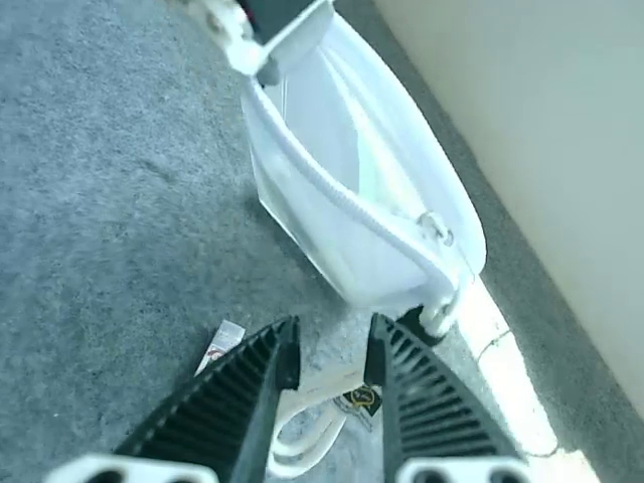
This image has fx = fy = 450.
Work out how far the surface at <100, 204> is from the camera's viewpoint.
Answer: ~11.8 inches
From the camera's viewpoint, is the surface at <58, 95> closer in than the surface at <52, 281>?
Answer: No
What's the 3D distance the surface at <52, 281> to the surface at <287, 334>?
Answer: ~8.1 inches
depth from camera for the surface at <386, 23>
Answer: ~23.7 inches
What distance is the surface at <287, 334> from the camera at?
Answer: ~4.8 inches
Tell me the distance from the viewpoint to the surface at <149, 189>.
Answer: ~12.7 inches
